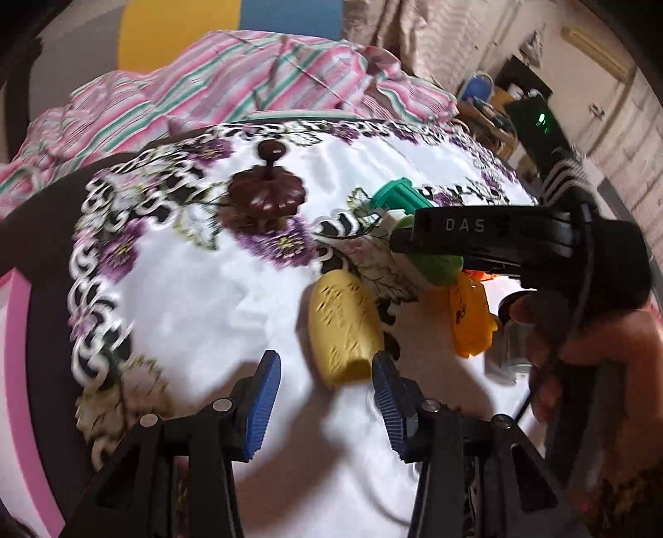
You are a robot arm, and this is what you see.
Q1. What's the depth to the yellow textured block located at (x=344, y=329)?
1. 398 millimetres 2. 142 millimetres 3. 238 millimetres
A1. 2. 142 millimetres

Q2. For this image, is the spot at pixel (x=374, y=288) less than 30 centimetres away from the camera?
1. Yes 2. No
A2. 1. Yes

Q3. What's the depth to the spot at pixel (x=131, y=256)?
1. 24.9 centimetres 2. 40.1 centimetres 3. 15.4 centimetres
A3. 3. 15.4 centimetres

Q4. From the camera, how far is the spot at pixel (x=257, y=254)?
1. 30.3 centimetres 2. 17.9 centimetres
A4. 2. 17.9 centimetres

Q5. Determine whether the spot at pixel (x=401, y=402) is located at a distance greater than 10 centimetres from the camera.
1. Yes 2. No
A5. 2. No

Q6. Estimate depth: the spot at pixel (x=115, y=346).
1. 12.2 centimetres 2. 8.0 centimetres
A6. 1. 12.2 centimetres

